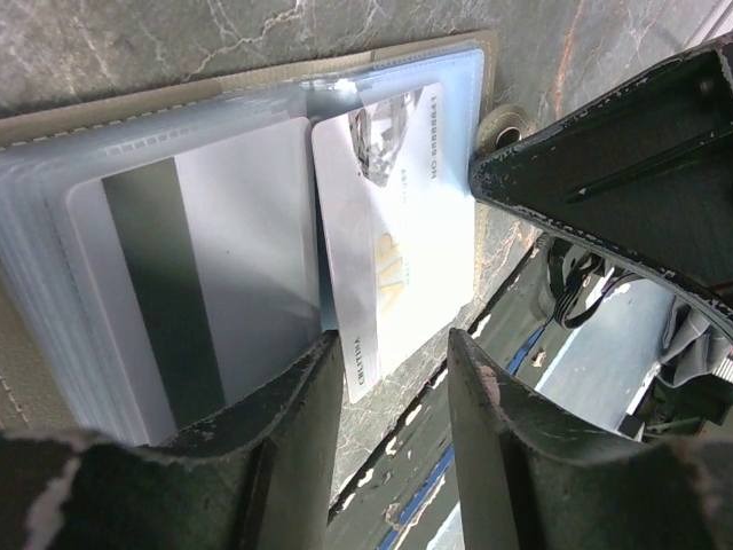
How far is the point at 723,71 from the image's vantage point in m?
0.116

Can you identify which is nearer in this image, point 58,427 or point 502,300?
point 58,427

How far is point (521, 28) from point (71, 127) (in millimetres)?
149

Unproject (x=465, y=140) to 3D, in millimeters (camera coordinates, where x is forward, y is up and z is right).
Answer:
(161, 44, 33)

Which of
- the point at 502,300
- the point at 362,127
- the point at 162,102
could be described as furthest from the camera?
the point at 502,300

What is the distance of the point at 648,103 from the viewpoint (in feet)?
0.440

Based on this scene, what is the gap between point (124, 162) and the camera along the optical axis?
0.084 meters

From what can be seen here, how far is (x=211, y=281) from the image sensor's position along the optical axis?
0.346 ft

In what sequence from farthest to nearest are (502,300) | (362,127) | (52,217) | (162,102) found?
(502,300), (362,127), (162,102), (52,217)

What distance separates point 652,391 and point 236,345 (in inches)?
32.40

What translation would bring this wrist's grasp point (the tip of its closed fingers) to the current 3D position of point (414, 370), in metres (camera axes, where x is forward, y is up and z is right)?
(0.060, -0.021, 0.013)

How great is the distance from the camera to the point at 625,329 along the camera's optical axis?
460 mm

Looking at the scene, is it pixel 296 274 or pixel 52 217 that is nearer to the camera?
pixel 52 217

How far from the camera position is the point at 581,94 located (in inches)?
8.83

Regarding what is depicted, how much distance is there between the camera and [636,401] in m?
0.684

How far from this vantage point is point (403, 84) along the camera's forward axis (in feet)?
0.431

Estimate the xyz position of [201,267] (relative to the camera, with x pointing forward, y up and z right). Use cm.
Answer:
(10.2, 0.1, -3.3)

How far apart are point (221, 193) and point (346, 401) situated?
0.107 metres

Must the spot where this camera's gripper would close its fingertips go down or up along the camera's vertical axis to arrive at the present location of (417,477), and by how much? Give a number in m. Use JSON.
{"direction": "down", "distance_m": 0.085}

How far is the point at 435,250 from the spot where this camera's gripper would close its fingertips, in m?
0.037

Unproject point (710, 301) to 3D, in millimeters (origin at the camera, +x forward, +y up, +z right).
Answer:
(120, -7, 87)

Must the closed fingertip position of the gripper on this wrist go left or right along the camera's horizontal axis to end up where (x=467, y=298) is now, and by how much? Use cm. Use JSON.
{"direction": "right", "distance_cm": 3.5}

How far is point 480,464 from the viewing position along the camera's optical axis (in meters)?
0.083

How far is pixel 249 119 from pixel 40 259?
44 mm

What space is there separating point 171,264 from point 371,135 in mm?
58

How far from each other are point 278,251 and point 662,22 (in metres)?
0.269

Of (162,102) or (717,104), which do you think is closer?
(162,102)
